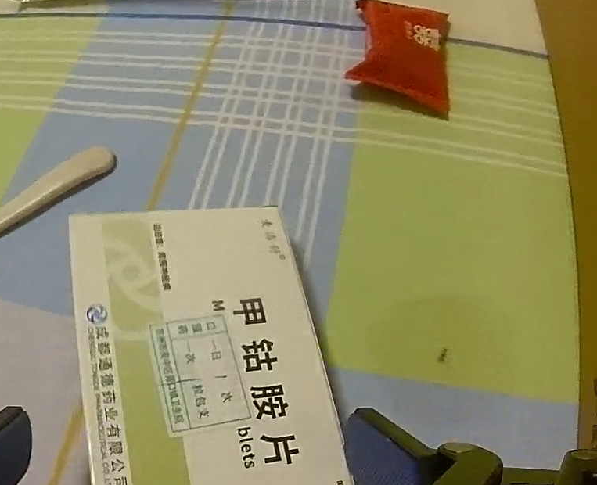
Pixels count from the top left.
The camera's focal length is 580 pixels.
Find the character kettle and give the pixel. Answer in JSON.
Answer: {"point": null}
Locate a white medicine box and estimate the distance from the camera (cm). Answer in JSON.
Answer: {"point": [213, 385], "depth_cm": 12.9}
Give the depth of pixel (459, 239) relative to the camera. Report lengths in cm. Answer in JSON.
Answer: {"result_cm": 21.7}
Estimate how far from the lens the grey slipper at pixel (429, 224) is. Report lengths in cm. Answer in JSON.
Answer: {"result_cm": null}
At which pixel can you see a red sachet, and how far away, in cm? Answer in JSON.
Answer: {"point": [406, 52], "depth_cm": 24.7}
